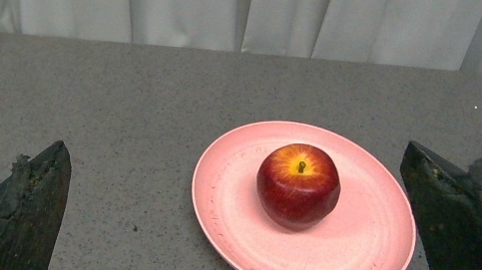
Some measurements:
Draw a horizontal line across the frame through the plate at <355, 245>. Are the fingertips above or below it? Above.
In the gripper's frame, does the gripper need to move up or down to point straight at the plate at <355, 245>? Down.
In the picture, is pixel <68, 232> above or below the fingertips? Below.
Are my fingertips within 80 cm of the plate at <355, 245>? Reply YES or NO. YES.
